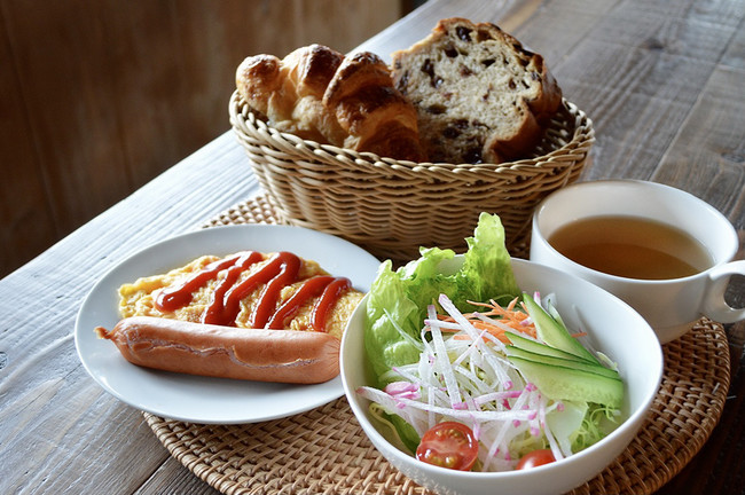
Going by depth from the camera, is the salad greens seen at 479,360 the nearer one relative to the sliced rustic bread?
Yep.
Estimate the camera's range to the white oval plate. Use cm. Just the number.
59.9
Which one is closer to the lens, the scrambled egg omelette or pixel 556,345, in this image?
pixel 556,345
